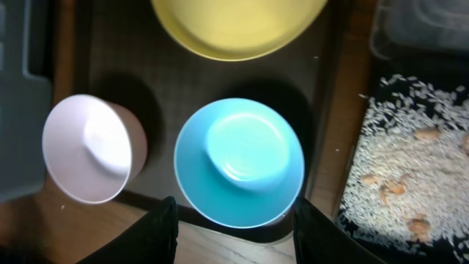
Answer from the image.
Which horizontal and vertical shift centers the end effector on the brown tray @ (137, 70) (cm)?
The offset is 11.4 centimeters to the left and 2.0 centimeters up.

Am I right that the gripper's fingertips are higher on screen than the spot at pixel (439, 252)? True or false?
True.

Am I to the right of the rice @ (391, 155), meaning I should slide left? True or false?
false

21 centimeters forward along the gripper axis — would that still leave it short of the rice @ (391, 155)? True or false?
false

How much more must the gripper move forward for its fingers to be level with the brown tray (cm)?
Looks like 21.3 centimeters.

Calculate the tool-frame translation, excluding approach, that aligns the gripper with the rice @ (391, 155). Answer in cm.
To center the rice @ (391, 155) on the tool axis, the gripper moves 14.8 centimeters to the right and 4.1 centimeters down.

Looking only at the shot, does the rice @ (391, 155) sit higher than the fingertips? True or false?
True.

